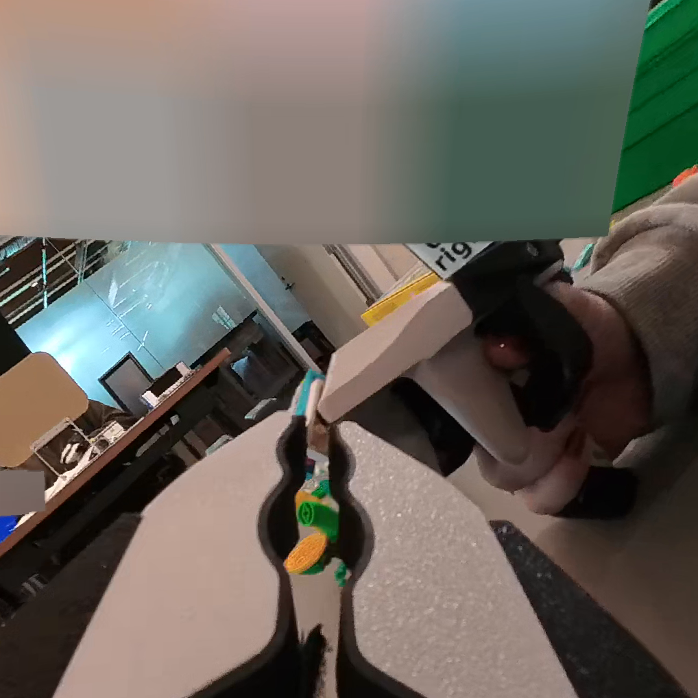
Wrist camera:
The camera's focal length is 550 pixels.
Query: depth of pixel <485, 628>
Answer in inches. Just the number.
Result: 2.8
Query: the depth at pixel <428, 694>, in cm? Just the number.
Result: 6.0
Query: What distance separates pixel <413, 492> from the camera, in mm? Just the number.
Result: 99
